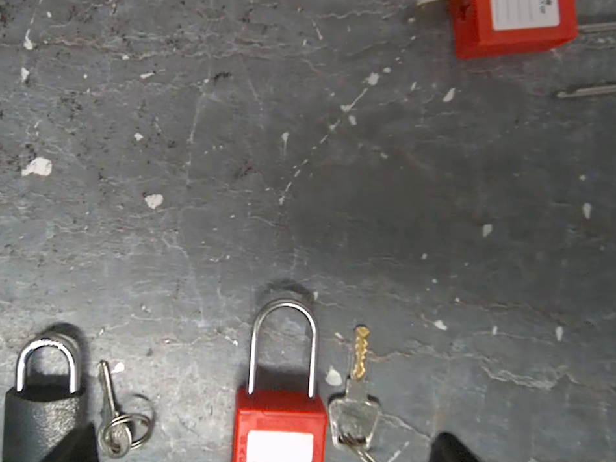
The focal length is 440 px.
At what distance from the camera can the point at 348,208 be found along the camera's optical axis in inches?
8.11

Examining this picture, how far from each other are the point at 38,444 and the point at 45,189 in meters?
0.100

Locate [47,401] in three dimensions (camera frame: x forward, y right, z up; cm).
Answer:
(17.7, -10.9, -6.6)

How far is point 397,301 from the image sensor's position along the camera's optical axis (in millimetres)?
214

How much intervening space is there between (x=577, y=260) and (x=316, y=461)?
153 mm

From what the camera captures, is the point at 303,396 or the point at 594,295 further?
the point at 594,295

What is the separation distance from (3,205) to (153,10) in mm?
103

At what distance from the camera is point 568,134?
0.223 metres

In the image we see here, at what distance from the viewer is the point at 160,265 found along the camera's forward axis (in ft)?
0.633

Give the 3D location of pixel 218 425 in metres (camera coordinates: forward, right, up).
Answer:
(0.203, -0.042, -0.083)

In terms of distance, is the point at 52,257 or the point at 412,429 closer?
the point at 52,257

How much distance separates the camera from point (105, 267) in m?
0.189

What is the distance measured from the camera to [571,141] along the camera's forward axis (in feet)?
0.733

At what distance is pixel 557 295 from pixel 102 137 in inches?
8.85

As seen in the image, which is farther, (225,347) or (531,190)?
(531,190)

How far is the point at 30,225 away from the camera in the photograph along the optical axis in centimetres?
18.2

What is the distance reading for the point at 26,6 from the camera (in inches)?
6.86

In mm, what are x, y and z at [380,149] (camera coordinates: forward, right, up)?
(207, 32, 36)

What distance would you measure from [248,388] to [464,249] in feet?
0.384

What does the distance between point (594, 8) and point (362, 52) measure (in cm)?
11.6

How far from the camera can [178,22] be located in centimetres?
18.6
